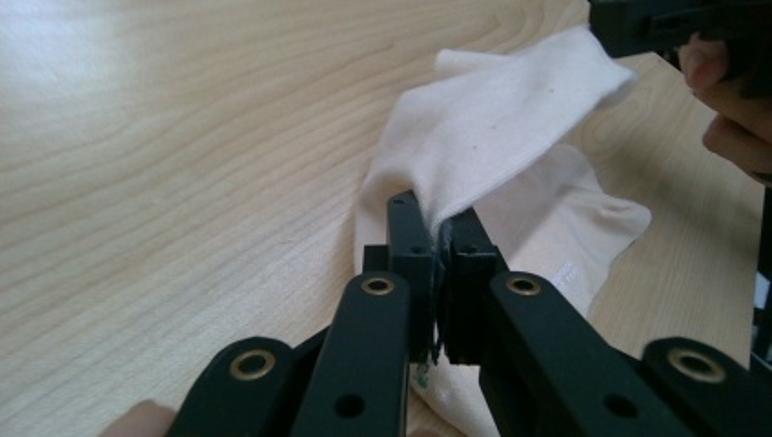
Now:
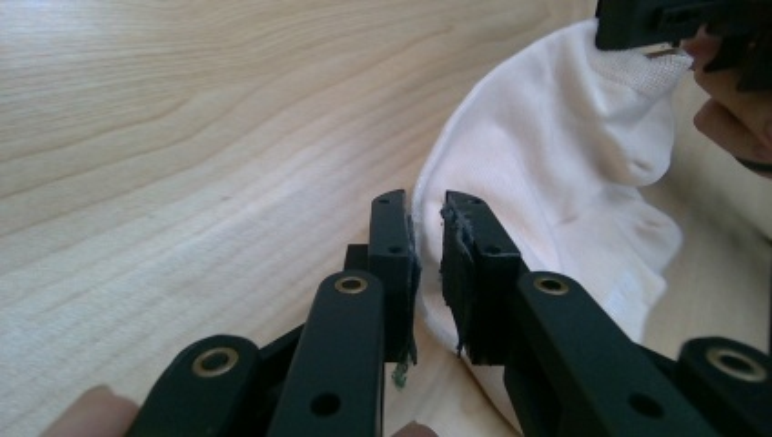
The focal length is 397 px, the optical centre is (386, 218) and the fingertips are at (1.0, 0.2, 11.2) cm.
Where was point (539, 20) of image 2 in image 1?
[488, 31]
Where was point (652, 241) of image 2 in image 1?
[612, 226]
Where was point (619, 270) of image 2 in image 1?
[562, 259]
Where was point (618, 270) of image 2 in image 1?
[560, 259]
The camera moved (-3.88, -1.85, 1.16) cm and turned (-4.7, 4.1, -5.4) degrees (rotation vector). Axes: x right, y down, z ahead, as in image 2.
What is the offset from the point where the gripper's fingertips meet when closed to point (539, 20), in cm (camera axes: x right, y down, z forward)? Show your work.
Same point in image 1: (488, 31)
Lens distortion: small
Corrected for the turn = (488, 31) rotated by (4.7, -4.1, 5.4) degrees = (481, 3)
Shift in x = 481 - 539 = -58 px
Pixels from centre = 481 - 386 = 95 px
Depth = (focal length * move right - pixels from centre * move ahead) / shift = (397 * (-3.88) - 95 * 1.16) / (-58) = (-1540.36 - 110.2) / (-58) = -1650.56 / (-58) = 28.5 cm
Right of the camera ~ 11.1 cm
Down from the camera ~ -14.4 cm
Offset = (right, down, depth) - fingertips = (11.1, -14.4, 28.5) - (1.0, 0.2, 11.2) = (10.1, -14.6, 17.3) cm
Between the fingers? no
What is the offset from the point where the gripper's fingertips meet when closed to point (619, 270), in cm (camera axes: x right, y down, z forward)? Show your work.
Same point in image 1: (562, 259)
Lens distortion: small
Corrected for the turn = (562, 259) rotated by (4.7, -4.1, 5.4) degrees = (525, 240)
Shift in x = 525 - 619 = -94 px
Pixels from centre = 525 - 386 = 139 px
Depth = (focal length * move right - pixels from centre * move ahead) / shift = (397 * (-3.88) - 139 * 1.16) / (-94) = (-1540.36 - 161.24) / (-94) = -1701.6 / (-94) = 18.1 cm
Right of the camera ~ 10.8 cm
Down from the camera ~ 2.4 cm
Offset = (right, down, depth) - fingertips = (10.8, 2.4, 18.1) - (1.0, 0.2, 11.2) = (9.8, 2.2, 6.9) cm
Between the fingers? no
